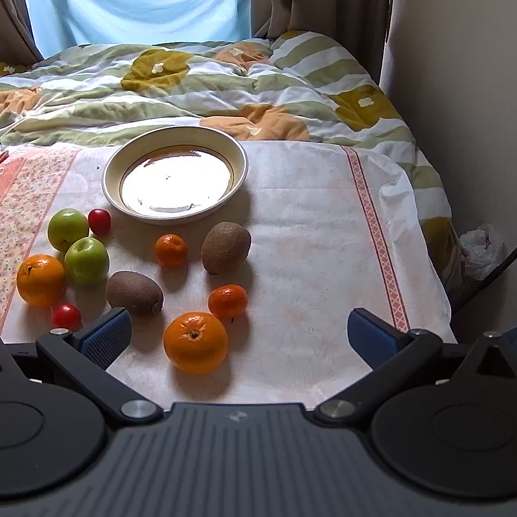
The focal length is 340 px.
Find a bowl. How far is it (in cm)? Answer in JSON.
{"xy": [175, 173], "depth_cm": 48.5}
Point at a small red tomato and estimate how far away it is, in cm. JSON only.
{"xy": [66, 317], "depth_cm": 32.0}
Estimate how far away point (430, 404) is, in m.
0.05
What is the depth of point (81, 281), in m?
0.35
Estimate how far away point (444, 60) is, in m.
0.87
